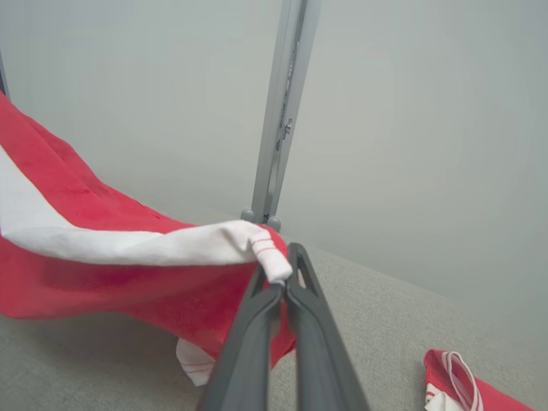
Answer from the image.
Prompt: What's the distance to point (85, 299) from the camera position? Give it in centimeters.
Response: 15.1 cm

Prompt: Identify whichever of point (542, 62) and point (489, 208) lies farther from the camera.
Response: point (489, 208)

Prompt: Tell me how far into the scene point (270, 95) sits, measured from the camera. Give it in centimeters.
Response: 65.2 cm

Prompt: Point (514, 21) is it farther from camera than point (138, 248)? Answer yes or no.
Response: yes

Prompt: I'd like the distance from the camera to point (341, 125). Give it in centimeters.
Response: 61.6 cm

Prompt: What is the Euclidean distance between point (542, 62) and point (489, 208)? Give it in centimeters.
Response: 25.9 cm

